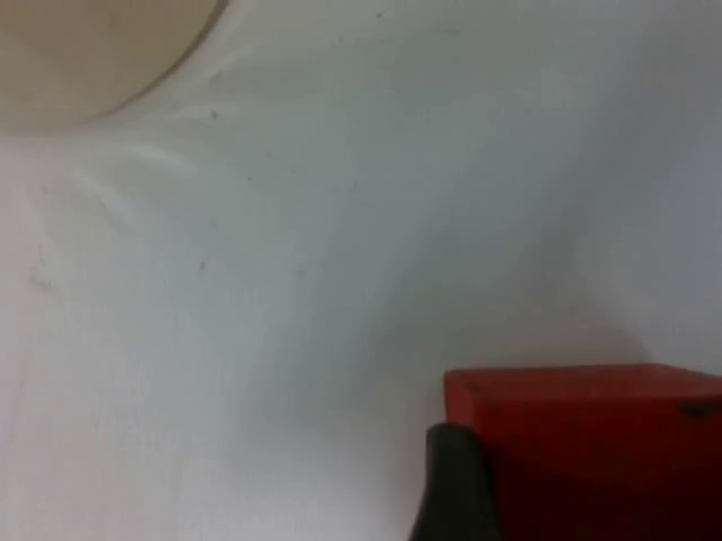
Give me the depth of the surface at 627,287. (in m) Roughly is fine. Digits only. 0.16
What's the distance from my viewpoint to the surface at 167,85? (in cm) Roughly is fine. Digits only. 16
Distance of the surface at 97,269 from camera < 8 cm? no
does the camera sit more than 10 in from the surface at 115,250 no
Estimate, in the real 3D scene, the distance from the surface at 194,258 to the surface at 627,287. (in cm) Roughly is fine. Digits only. 10
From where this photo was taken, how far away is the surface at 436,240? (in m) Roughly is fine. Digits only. 0.16
